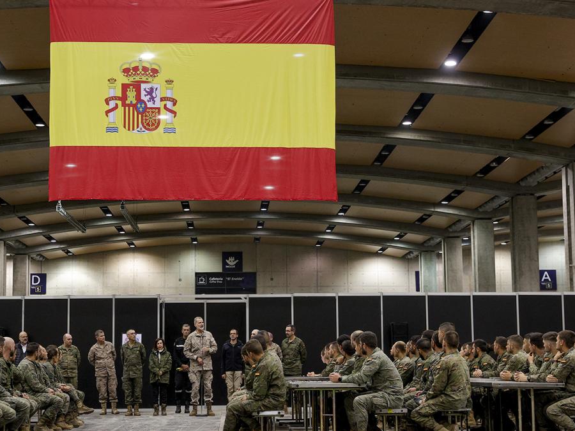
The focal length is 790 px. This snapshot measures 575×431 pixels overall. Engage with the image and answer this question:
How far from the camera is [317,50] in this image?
8927 mm

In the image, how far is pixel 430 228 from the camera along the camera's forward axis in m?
33.0

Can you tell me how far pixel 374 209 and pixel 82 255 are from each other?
51.9ft

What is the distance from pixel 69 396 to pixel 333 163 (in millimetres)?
7371

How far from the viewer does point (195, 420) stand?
14988 millimetres

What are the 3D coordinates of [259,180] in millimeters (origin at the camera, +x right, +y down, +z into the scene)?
(-309, -390, 8760)

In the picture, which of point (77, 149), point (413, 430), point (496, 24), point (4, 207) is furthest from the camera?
point (4, 207)

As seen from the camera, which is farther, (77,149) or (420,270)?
(420,270)

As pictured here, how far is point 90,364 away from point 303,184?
1112 centimetres

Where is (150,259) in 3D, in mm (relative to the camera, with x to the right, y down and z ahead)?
(-6683, 2150, 38261)

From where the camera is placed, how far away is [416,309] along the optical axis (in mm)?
19031

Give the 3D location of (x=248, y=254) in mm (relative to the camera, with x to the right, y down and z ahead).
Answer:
(-1900, 1882, 38079)

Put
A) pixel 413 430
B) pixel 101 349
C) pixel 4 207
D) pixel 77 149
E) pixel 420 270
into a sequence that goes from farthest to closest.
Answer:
pixel 420 270, pixel 4 207, pixel 101 349, pixel 413 430, pixel 77 149

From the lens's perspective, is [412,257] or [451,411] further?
[412,257]

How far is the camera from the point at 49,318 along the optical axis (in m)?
18.6

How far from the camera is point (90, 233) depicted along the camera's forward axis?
34.6 m

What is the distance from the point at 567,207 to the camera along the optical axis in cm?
2059

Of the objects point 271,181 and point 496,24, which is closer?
point 271,181

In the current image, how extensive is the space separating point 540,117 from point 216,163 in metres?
11.8

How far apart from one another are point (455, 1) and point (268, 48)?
4.34m

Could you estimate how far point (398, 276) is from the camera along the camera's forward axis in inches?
1548

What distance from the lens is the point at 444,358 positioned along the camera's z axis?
9.03 meters

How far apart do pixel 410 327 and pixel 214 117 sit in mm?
11415
